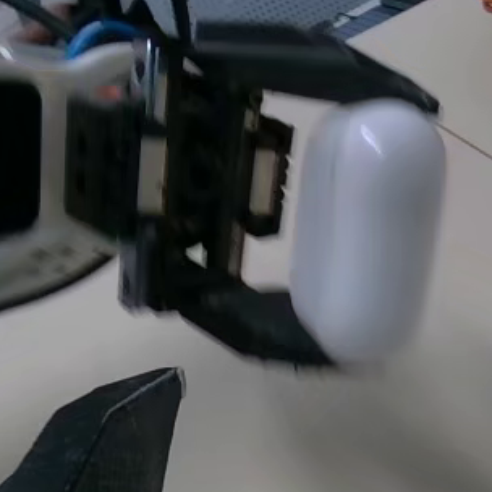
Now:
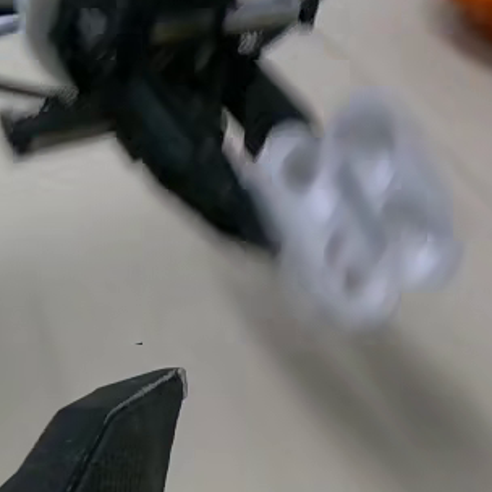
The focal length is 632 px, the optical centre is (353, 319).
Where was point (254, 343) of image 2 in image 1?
[363, 457]
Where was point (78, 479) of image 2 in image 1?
on the gripper
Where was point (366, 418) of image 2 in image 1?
out of view
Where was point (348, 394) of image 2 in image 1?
out of view
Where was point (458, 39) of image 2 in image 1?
out of view
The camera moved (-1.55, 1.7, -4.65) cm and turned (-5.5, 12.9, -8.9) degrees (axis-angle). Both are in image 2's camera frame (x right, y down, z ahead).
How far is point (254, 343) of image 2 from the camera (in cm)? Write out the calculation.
In image 1: (363, 457)
Lens distortion: small
Corrected for the turn = (363, 457) rotated by (5.5, -12.9, 8.9) degrees = (203, 386)
Disparity in x = 203 - 254 = -51 px
Pixels from centre = 203 - 353 = -150 px
Depth = (focal length * move right - pixels from centre * move ahead) / disparity = (632 * (-1.55) - (-150) * (-4.65)) / (-51) = (-979.6 - 697.5) / (-51) = -1677.1 / (-51) = 32.9 cm
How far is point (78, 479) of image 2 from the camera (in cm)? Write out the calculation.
In image 1: it moves with the camera, so can't triangulate
Depth by eye ≈ 6.6 cm
